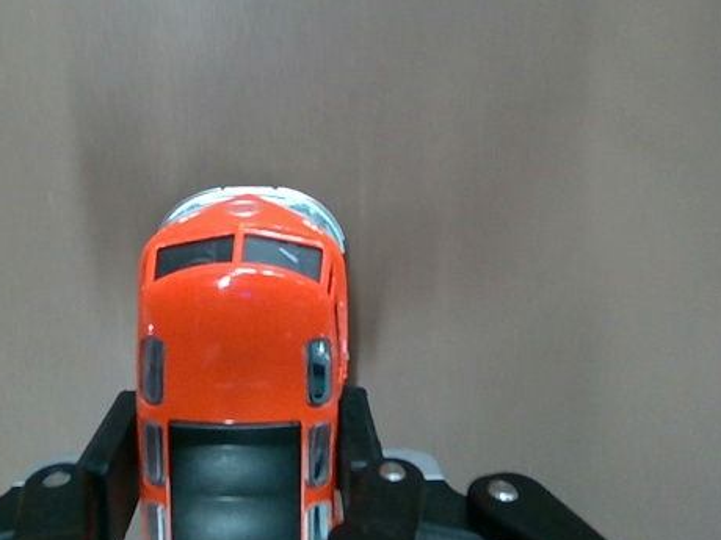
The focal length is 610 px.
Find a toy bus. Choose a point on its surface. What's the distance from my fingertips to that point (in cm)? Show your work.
Where the fingertips would meet: pixel (242, 420), depth ~ 16.4 cm
Toy bus: pixel (242, 329), depth ~ 12.3 cm
Ahead = object depth - fingertip depth = 12.3 - 16.4 = -4.1 cm
Right of the fingertips ~ 0.3 cm
Down from the fingertips ~ -3.4 cm
Total distance = sqrt(ahead**2 + right**2 + down**2) = sqrt((-4.1)**2 + 0.3**2 + (-3.4)**2) = 5.3 cm
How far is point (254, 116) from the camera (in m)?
0.168
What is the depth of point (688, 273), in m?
0.171
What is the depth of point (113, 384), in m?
0.177
